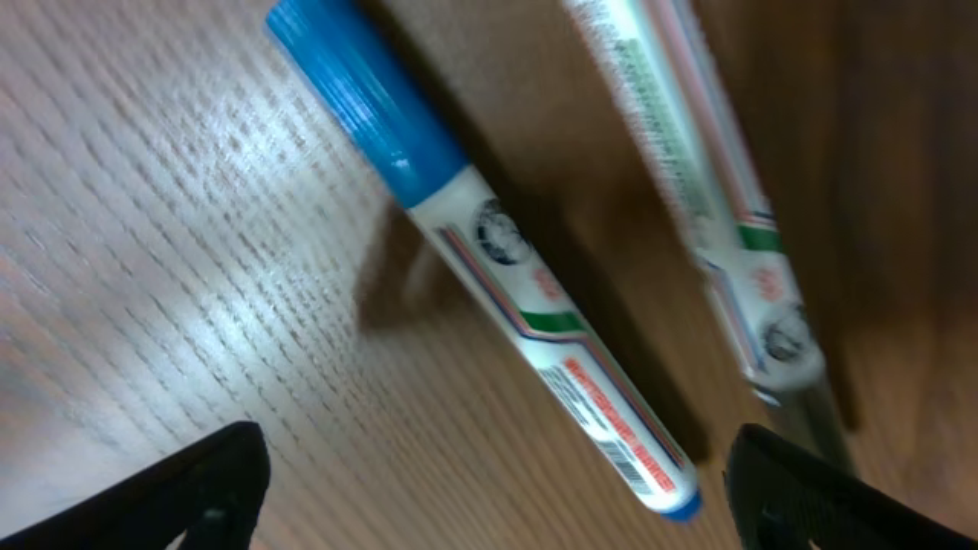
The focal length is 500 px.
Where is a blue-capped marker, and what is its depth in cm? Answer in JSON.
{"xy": [338, 51], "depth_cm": 8.1}
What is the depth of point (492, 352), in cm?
11.9
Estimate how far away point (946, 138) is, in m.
0.10
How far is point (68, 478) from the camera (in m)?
0.14
